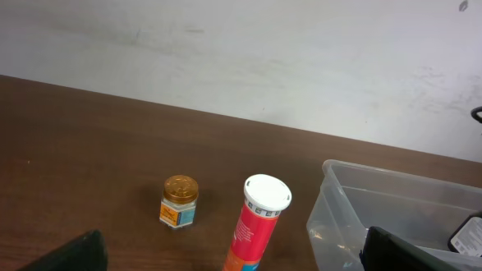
If a sonar at the camera pinged, whose echo would come back first, the white cap seen at (266, 191) or the dark bottle seen at (472, 241)? Return JSON.
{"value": "the white cap"}
Suppose a laser rangefinder on the camera measures both. Which reflection returns sooner, the white cap seen at (266, 191) or the dark bottle seen at (472, 241)? Return JSON.
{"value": "the white cap"}
Which way in the image would the dark bottle seen at (472, 241) need to slide to cover the white cap seen at (266, 191), right or left? Return JSON.
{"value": "left"}
Taking the top-left corner as the origin, which would have the minimum y pixel coordinate, the white cap seen at (266, 191) or the dark bottle seen at (472, 241)? Return JSON.
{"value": "the white cap"}
Which direction, left or right, would you tug the dark bottle seen at (472, 241) to get it farther from the middle of the image? Return JSON.
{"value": "right"}
